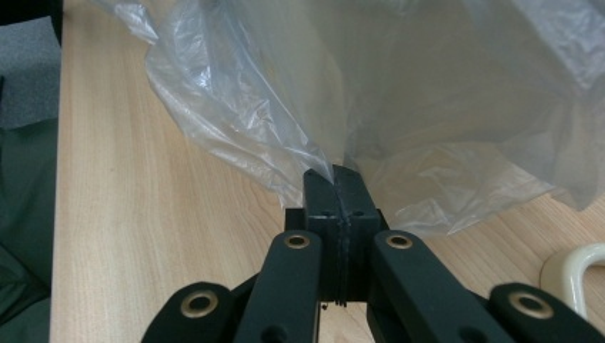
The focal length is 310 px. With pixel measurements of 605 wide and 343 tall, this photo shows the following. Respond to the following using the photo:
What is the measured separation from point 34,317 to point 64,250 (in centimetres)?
12.3

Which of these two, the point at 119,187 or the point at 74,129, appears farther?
the point at 74,129

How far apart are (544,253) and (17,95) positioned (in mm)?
1614

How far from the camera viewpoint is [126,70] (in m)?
0.27

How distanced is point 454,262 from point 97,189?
0.737ft

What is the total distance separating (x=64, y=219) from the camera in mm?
190

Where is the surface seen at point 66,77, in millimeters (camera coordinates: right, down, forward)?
(-205, -81, 268)

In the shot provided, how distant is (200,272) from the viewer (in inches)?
6.72

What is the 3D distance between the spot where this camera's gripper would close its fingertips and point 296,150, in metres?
0.02

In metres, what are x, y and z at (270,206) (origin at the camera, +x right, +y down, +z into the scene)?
(-0.019, 0.022, 0.192)

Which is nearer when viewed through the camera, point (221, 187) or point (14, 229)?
point (221, 187)

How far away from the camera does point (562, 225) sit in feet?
0.60

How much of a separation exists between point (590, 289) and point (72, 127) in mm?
347

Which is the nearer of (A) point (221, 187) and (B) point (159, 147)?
(A) point (221, 187)

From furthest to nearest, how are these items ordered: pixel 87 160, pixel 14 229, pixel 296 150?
pixel 14 229 > pixel 87 160 > pixel 296 150

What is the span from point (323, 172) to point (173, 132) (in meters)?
0.16

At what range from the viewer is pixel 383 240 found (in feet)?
0.23

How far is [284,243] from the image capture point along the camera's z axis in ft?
0.23

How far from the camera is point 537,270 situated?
0.17 m

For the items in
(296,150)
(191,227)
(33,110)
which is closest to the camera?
(296,150)

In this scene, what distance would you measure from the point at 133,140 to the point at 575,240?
292 millimetres

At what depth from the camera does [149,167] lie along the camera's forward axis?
21.2 centimetres

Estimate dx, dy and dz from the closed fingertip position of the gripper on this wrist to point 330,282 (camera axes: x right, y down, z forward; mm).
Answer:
(-2, 22, -33)

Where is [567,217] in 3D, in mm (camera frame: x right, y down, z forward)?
(159, 28, 185)

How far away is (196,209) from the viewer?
7.59 inches

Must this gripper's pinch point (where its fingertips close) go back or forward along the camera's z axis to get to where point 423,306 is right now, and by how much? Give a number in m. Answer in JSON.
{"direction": "back", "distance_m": 0.061}

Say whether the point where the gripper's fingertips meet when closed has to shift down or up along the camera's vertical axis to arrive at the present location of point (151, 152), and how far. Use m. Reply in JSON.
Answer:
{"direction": "up", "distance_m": 0.020}
